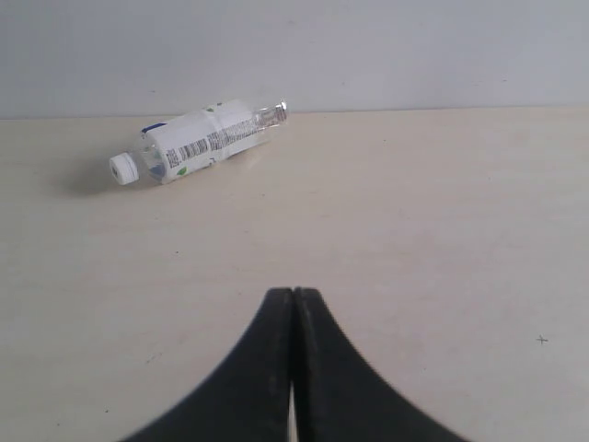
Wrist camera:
> Quick one: depth of the point at (x=482, y=410)? Measure in centimeters. Format: JSON
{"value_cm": 33.8}
> The point at (x=537, y=102) is it farther from camera than the point at (x=172, y=222)? Format: JSON
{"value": true}
> What's the distance to the point at (x=298, y=133) from the camera position? Measure in centimeters. Format: JSON
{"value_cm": 60.2}
> Depth check: which is nearer the camera, the point at (x=352, y=53) or the point at (x=73, y=194)? Format: JSON
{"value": "point at (x=73, y=194)"}
> What is the Euclidean distance between the point at (x=482, y=410) and the point at (x=73, y=194)? Measure in centimeters. Format: JSON
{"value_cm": 42.6}
> Judging from the image, how far is the point at (x=537, y=102) from the point at (x=172, y=222)? Measure in centimeters. Format: JSON
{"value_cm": 59.6}
> Measure how far the point at (x=298, y=133) and the point at (x=352, y=53) are from each other. Measure in centimeters. Format: JSON
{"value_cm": 12.7}
